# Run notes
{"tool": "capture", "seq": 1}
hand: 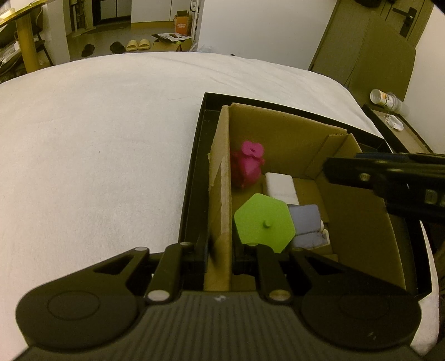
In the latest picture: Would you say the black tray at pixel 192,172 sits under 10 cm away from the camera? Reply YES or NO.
NO.

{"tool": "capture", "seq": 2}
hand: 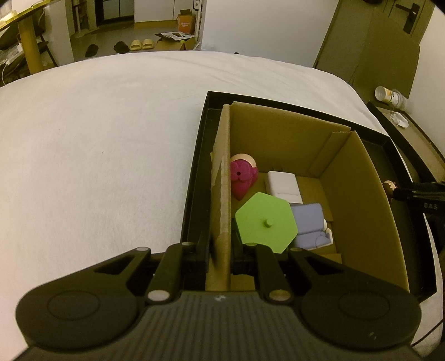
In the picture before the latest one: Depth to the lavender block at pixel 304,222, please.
The depth is 18.3 cm.

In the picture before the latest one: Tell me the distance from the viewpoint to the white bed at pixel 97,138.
I'd say 26.7 cm.

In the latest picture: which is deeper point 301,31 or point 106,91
Point 301,31 is the more distant one.

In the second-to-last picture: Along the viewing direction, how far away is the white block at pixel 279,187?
Its depth is about 23.0 cm.

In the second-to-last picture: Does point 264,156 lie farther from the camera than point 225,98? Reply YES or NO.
NO.

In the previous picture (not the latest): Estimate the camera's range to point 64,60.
It's roughly 110.5 cm from the lens.

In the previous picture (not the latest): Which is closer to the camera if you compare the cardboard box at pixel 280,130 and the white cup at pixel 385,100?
The cardboard box is closer.

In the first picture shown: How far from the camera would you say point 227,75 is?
The depth is 42.4 cm.

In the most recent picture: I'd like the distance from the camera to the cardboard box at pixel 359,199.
The cardboard box at pixel 359,199 sits about 18.8 cm away.

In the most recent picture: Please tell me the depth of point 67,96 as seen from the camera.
32.5 cm, roughly.

